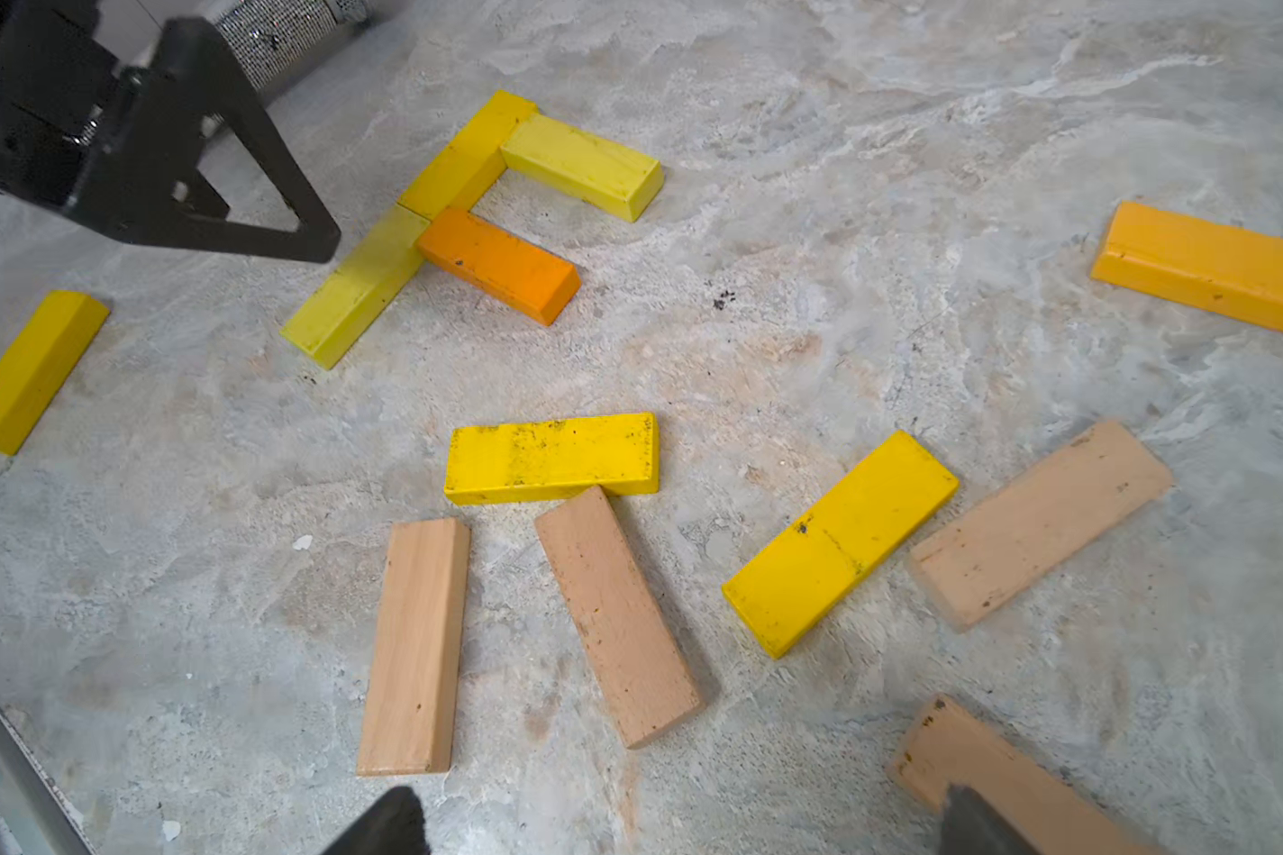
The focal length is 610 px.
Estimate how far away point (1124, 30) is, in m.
0.319
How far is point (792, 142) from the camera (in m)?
0.327
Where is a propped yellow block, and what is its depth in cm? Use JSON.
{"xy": [3, 413], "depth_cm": 32.0}
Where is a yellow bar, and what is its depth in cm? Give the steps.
Location: (381, 263)
Edges: (302, 352), (423, 219)
Apparent size = √((423 - 302)² + (352 - 219)²) = 180 px
Actual size ≈ 9.0 cm
Distance = focal length · actual size / apparent size = 610 · 9.0 / 180 = 30.5 cm
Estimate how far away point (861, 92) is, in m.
0.333
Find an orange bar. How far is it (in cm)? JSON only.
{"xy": [507, 267], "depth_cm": 30.4}
